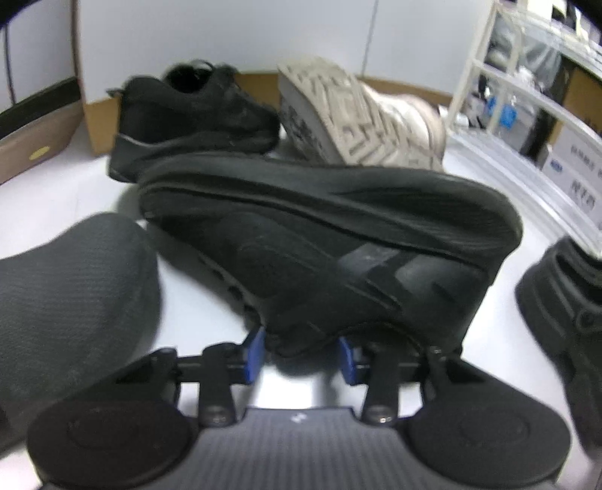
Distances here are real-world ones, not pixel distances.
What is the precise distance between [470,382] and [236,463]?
2.81 inches

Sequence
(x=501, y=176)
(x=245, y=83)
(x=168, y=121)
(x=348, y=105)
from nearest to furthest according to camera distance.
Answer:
(x=168, y=121) < (x=348, y=105) < (x=245, y=83) < (x=501, y=176)

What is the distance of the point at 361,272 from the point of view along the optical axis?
4.88 inches

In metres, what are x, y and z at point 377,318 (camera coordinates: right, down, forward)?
(0.036, 0.024, 0.126)

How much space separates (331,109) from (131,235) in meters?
0.215

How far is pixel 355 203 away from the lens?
4.87 inches

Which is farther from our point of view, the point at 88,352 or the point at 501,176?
the point at 501,176

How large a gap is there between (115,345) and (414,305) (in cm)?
16.1

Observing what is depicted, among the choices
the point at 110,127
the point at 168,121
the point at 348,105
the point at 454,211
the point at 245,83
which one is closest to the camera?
the point at 454,211

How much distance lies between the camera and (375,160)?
230 mm

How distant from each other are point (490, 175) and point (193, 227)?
58.3 centimetres

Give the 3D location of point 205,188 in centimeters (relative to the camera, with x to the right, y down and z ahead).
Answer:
(-5.5, -4.6, 15.3)

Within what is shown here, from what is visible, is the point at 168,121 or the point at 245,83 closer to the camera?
the point at 168,121

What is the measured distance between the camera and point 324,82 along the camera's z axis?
0.260 meters

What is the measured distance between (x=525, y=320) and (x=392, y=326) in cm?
22.3

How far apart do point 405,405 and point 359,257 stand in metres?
0.114

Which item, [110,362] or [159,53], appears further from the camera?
[159,53]

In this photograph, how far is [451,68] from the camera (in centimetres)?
51.9

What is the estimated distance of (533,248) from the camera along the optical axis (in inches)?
12.58

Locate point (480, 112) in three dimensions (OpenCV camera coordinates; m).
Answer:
(0.536, -0.456, 0.606)

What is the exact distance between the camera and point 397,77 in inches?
19.18

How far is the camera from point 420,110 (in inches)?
11.60

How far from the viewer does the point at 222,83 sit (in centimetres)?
23.3
